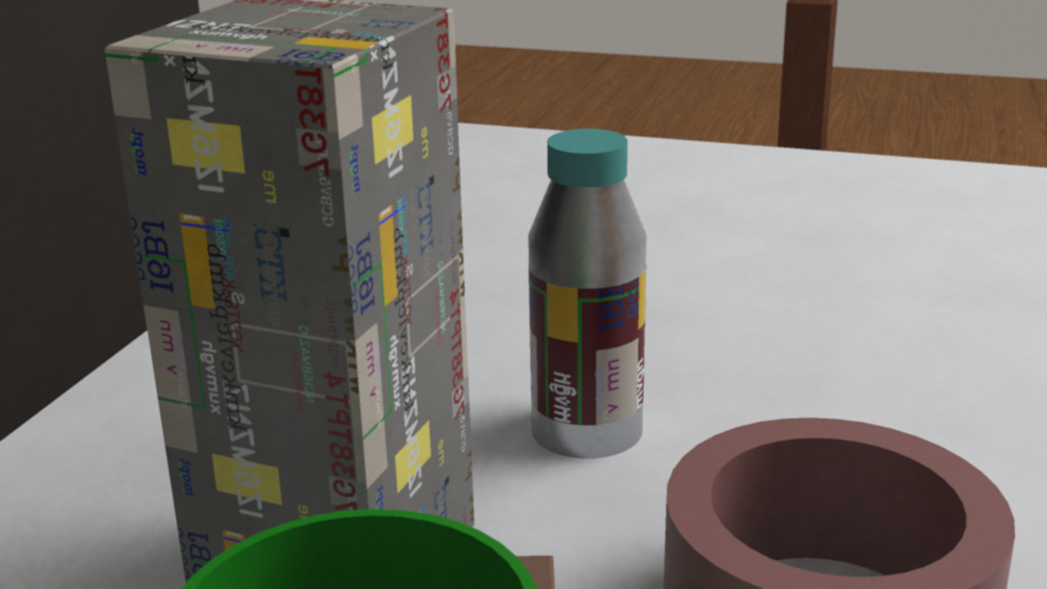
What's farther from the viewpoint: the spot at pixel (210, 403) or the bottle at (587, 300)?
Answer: Of the spot at pixel (210, 403) and the bottle at (587, 300), the more remote from the camera is the bottle at (587, 300).
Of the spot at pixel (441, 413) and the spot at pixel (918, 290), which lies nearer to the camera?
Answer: Looking at the spot at pixel (441, 413) and the spot at pixel (918, 290), what sits nearer the lens is the spot at pixel (441, 413).
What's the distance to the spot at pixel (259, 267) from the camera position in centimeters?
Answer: Relative to the camera, the spot at pixel (259, 267) sits at a depth of 35.9 cm.
